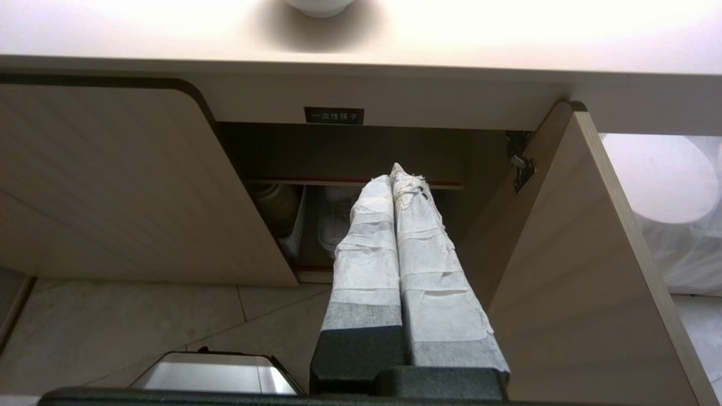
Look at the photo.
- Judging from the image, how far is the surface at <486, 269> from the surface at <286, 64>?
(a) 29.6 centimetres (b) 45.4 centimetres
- b
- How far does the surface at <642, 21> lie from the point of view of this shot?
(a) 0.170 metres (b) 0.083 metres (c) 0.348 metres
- c
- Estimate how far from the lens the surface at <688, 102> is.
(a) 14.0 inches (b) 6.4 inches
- a
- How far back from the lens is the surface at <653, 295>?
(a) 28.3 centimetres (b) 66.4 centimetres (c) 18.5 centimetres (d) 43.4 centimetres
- a
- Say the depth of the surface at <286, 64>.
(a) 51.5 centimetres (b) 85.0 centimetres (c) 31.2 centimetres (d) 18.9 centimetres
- c
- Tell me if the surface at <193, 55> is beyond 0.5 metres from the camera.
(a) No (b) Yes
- a
